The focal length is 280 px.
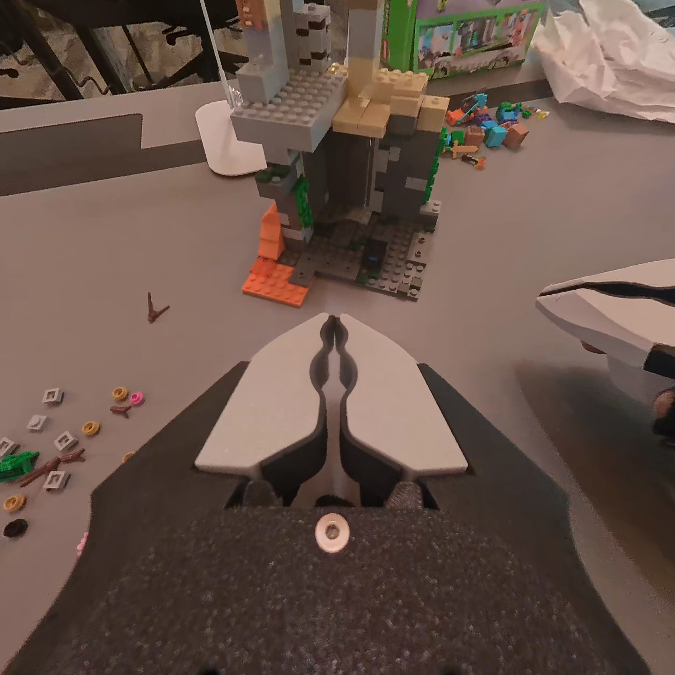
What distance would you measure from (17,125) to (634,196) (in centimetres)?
68.6

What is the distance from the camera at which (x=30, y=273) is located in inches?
9.02

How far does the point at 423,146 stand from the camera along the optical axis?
196 millimetres

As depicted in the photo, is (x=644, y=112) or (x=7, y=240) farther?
(x=644, y=112)

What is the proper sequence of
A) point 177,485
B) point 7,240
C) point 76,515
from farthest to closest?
point 7,240, point 76,515, point 177,485

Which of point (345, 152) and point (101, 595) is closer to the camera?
point (101, 595)

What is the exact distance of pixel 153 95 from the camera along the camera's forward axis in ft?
1.252

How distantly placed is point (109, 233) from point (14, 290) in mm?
81

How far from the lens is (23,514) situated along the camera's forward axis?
147 mm

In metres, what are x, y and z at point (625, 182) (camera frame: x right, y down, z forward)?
(0.281, -0.152, 0.276)

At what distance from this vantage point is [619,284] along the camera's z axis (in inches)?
5.27

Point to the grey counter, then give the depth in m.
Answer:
[511,226], 0.250 m

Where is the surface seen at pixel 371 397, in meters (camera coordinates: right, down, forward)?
(0.010, 0.017, 0.082)

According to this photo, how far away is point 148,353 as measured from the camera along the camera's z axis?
193 mm

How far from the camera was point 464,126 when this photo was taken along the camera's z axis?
332mm

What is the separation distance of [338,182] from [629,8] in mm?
427

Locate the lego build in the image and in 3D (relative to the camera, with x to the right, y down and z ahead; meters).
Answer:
(350, 175), at (0.011, -0.132, 0.231)

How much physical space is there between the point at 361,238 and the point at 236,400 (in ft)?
0.632

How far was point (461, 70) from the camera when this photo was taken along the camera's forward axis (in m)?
0.394
